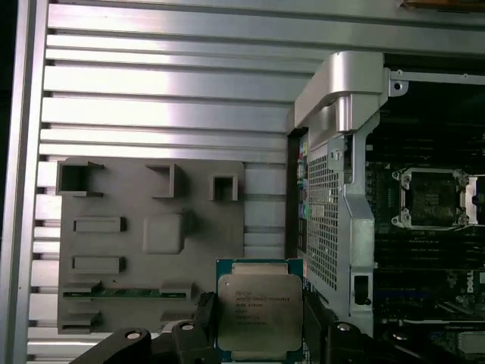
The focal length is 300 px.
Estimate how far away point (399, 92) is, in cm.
21.6
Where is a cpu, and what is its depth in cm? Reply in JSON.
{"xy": [261, 314], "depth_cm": 15.0}
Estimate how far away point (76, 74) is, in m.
0.37
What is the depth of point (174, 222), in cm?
22.5
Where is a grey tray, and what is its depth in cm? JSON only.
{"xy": [151, 227], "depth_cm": 22.4}
